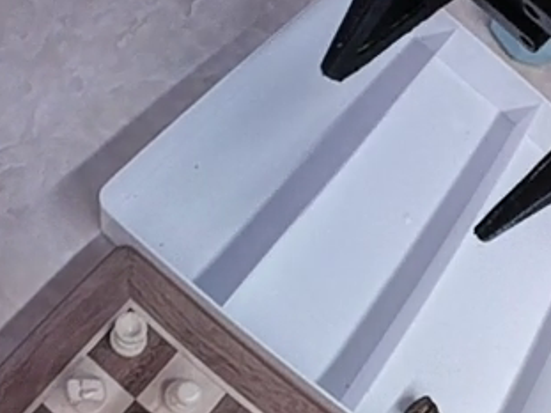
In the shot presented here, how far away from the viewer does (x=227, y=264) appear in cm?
33.2

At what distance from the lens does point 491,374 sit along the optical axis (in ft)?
1.14

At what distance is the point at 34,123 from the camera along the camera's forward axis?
33.4cm

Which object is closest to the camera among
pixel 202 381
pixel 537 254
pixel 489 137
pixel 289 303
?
pixel 202 381

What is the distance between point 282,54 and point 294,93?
0.098 feet

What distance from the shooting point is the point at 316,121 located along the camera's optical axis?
0.38 meters

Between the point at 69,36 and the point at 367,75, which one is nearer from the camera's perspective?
the point at 69,36

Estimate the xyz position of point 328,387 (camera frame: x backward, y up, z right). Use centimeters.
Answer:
(-32.0, -9.5, 2.7)

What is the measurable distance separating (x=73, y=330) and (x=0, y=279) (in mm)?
56

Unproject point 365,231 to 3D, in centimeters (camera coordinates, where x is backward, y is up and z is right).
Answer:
(-36.2, -1.5, 5.3)

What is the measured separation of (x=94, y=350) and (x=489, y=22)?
38.7cm

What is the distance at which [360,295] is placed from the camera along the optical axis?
345 millimetres

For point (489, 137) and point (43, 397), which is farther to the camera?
point (489, 137)

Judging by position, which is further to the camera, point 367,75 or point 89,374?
point 367,75

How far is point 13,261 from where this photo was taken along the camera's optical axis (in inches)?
11.89

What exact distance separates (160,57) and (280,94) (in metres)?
0.08

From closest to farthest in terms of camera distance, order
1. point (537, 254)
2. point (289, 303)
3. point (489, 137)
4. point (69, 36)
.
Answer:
point (289, 303)
point (69, 36)
point (537, 254)
point (489, 137)

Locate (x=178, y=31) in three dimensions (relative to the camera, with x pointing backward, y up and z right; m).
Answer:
(-0.385, 0.111, -0.063)

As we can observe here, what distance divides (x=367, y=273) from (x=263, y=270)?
6.1 centimetres

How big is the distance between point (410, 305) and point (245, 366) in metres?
0.11

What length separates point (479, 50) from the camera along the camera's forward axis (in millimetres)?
417

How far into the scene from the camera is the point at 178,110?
0.36m

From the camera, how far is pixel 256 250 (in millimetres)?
340
